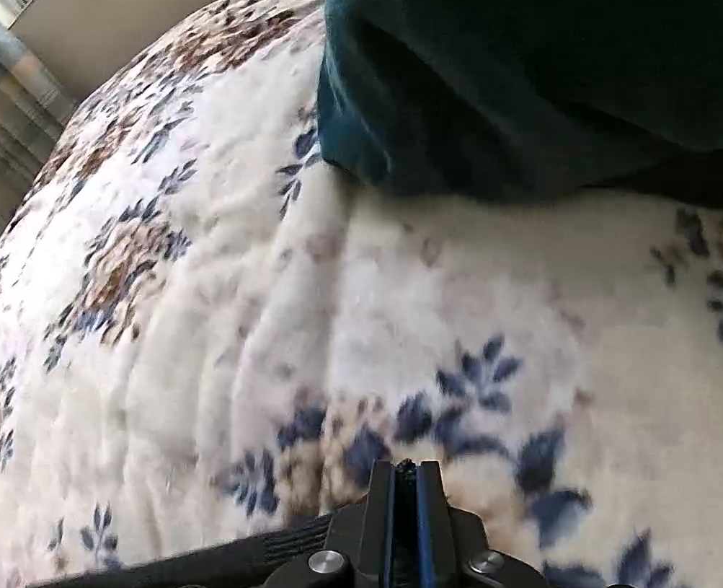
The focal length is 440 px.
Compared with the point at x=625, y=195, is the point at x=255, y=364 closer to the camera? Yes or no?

no

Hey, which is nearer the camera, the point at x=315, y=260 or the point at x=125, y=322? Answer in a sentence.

That would be the point at x=315, y=260.

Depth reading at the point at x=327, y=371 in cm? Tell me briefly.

About 27.0 cm.

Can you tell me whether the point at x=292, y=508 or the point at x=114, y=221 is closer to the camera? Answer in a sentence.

It looks like the point at x=292, y=508 is nearer.

